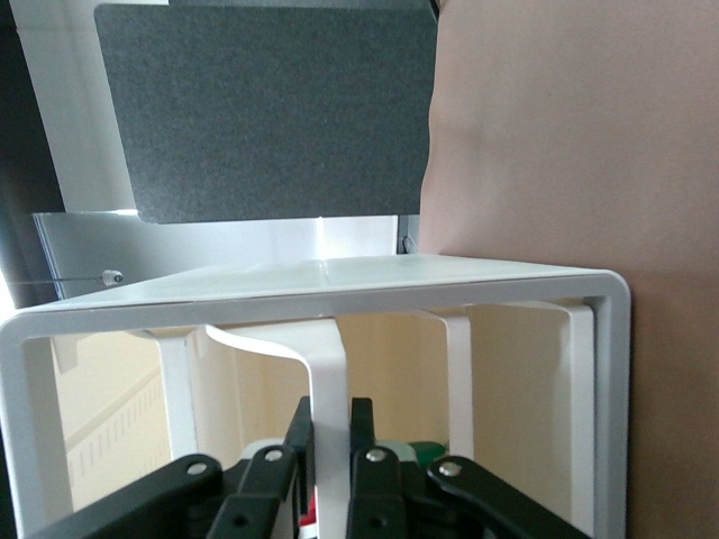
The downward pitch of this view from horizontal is 6 deg.
